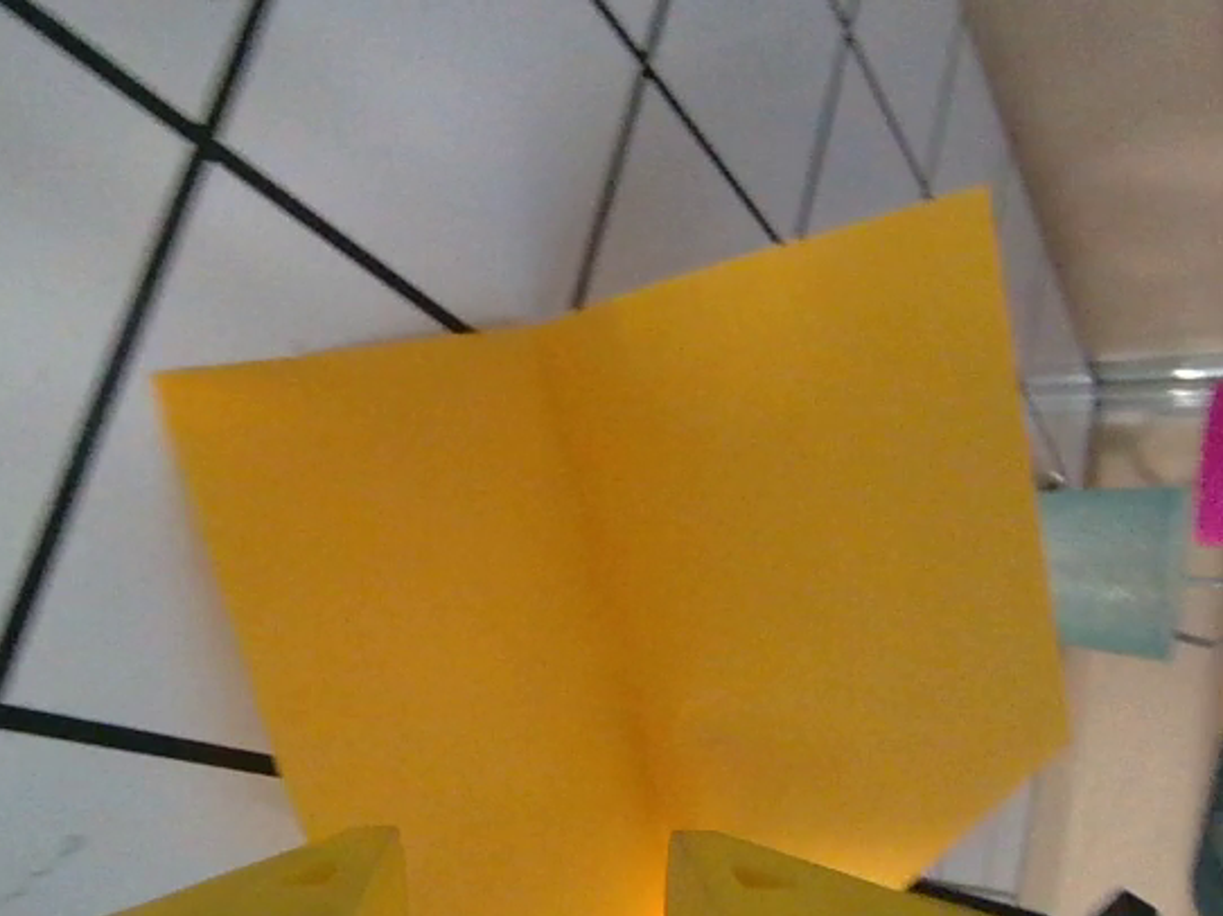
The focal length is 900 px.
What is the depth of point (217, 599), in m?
0.16
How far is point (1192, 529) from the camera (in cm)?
37.9
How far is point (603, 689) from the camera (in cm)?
22.1
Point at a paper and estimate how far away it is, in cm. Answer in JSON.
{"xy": [655, 562], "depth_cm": 21.1}
